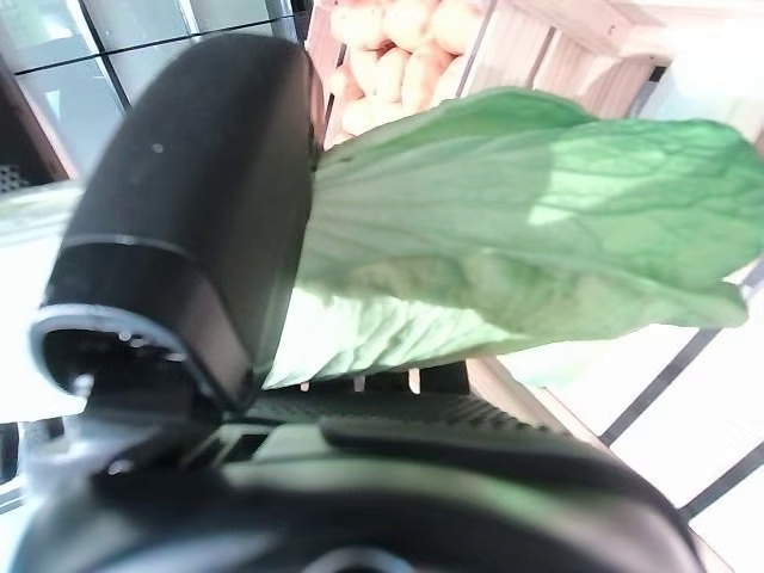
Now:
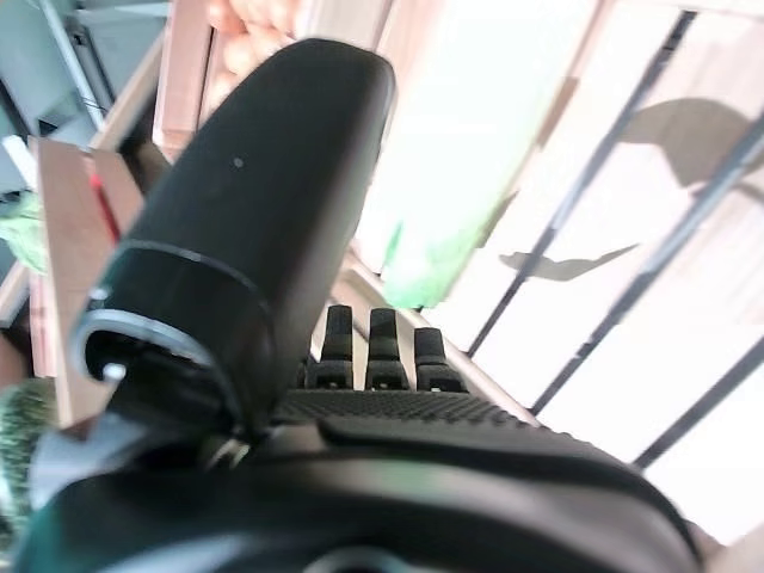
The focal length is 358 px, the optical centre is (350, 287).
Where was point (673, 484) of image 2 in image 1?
out of view
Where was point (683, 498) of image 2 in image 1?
out of view
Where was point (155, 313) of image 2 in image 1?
on the gripper
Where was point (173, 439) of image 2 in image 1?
on the gripper
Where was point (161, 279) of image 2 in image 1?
on the gripper
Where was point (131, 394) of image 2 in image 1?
on the gripper
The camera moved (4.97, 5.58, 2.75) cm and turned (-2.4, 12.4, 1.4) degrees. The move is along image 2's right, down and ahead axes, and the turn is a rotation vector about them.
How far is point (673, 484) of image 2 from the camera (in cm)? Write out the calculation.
Match in image 1: out of view, so can't triangulate
Depth by eye ≈ 25.1 cm
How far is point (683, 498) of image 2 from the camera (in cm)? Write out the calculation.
Match in image 1: out of view, so can't triangulate
Depth by eye ≈ 24.6 cm
